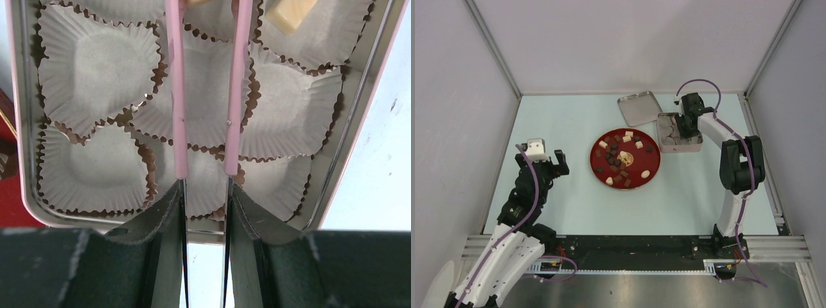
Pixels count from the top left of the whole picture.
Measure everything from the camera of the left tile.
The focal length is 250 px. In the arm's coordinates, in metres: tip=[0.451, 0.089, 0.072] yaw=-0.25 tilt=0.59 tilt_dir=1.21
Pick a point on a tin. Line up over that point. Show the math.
Tin: pixel (21, 115)
Where the gripper would land: (203, 161)
Offset right in the image ≈ -0.094 m
Offset up in the image ≈ 0.043 m
Image right, in the arm's axes = (cos(yaw), sin(yaw)) = (cos(-0.25), sin(-0.25)) = (0.969, -0.247)
Image up, in the arm's axes = (-sin(yaw), cos(yaw)) = (0.247, 0.969)
Move = offset right × image right + offset up × image up = -0.094 × (0.969, -0.247) + 0.043 × (0.247, 0.969) = (-0.080, 0.065) m
Target = tip + move = (0.451, 0.089) + (-0.080, 0.065) = (0.371, 0.154) m
Distance to move = √((-0.080)² + 0.065²) = 0.103 m
Lined up before moving (within 0.02 m)? 0.103 ≥ 0.02, so no
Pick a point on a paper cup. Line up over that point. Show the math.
Paper cup: pixel (96, 64)
Where the gripper would land: (203, 161)
Offset right in the image ≈ -0.069 m
Offset up in the image ≈ 0.069 m
Image right, in the arm's axes = (cos(yaw), sin(yaw)) = (cos(-0.25), sin(-0.25)) = (0.969, -0.247)
Image up, in the arm's axes = (-sin(yaw), cos(yaw)) = (0.247, 0.969)
Move = offset right × image right + offset up × image up = -0.069 × (0.969, -0.247) + 0.069 × (0.247, 0.969) = (-0.050, 0.084) m
Target = tip + move = (0.451, 0.089) + (-0.050, 0.084) = (0.401, 0.173) m
Distance to move = √((-0.050)² + 0.084²) = 0.098 m
Lined up before moving (within 0.02 m)? 0.098 ≥ 0.02, so no
